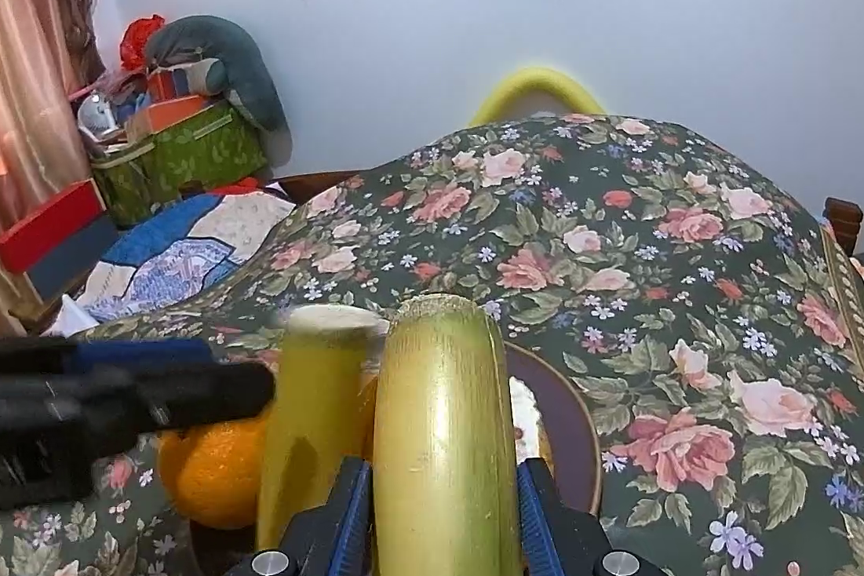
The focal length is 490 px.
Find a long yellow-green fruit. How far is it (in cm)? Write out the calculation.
Position in the image: (446, 508)
Edge pixels: (374, 530), (518, 526)
Size in the image = sqrt((518 - 374)^2 + (530 - 526)^2) = 144 px
True size ≈ 3.2 cm
Distance from the camera = focal length * true size / size in the image = 490 * 3.2 / 144 = 10.9 cm
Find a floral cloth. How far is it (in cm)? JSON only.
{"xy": [765, 435], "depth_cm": 20.7}
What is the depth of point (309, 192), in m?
0.926
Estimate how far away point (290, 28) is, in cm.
127.2
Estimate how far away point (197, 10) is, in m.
1.288
